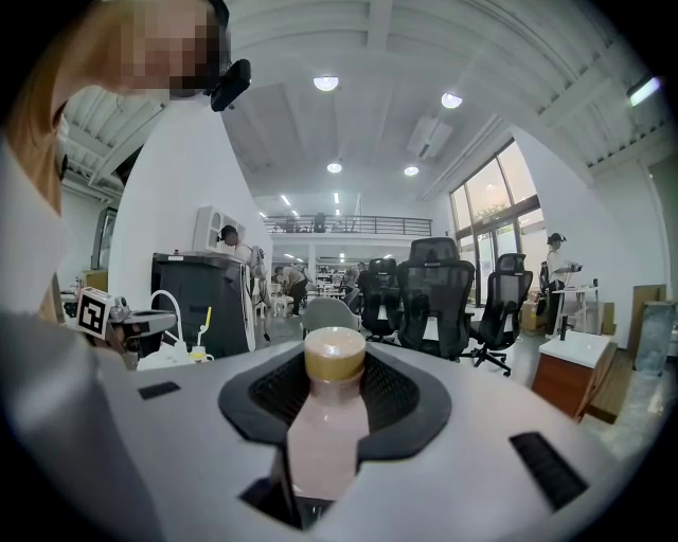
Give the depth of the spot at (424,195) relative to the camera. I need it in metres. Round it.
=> around 5.44 m
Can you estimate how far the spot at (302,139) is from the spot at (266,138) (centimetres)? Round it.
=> around 118 cm
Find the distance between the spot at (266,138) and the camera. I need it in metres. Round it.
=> around 4.09 m
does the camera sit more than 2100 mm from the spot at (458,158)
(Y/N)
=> Y
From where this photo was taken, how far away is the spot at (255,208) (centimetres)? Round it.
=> around 364 cm
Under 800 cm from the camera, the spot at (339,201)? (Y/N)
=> Y
